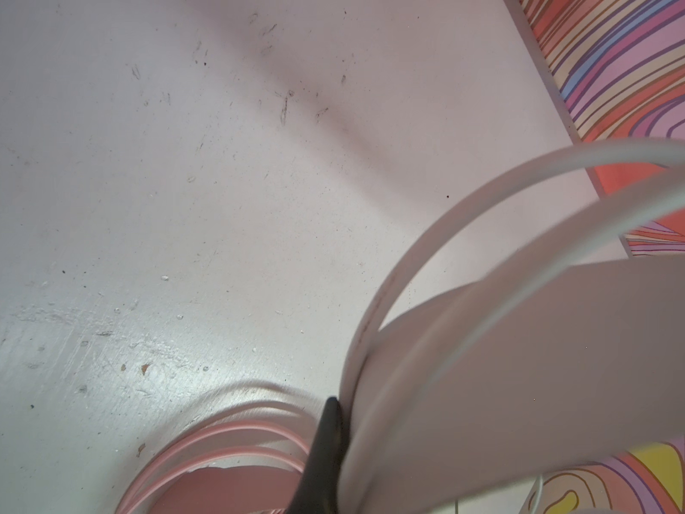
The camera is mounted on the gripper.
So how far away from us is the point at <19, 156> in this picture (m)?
0.152m
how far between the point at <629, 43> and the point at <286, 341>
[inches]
17.3in
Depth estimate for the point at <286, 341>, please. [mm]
254mm
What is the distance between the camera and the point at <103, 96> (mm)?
160mm
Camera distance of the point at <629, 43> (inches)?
11.2in
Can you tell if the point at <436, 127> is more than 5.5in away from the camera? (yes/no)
yes
